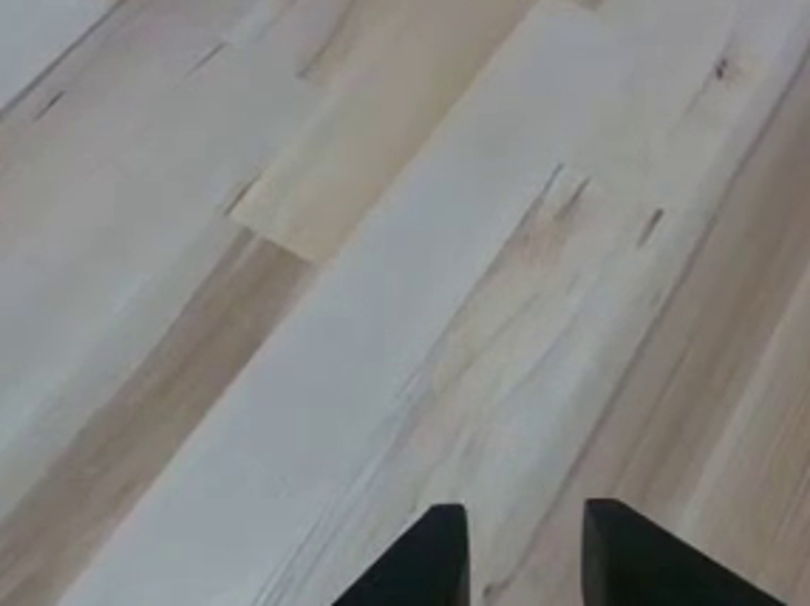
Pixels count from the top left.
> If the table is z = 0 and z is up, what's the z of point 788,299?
0.0 cm
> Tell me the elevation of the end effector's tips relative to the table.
14.0 cm
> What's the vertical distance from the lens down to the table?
24.6 cm
